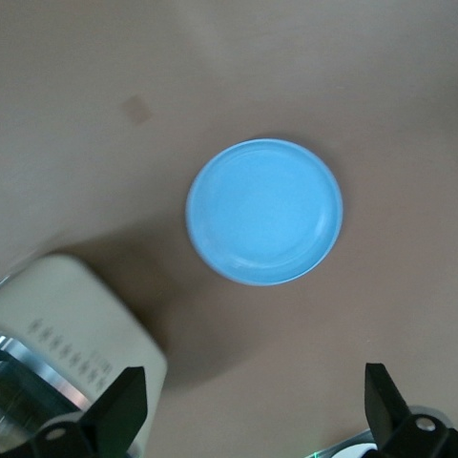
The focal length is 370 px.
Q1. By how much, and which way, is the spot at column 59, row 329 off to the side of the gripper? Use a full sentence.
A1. Compared with the fingertips, the spot at column 59, row 329 sits off to the side by 22.4 cm to the left.

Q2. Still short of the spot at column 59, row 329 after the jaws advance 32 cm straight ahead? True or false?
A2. False.

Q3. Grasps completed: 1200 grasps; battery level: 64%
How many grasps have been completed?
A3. 1200 grasps have been completed.

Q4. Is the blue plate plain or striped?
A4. Plain

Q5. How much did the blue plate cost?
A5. I can't tell the plate's price from the photo.

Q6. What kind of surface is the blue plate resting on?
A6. It is resting on a smooth, beige-brown surface.

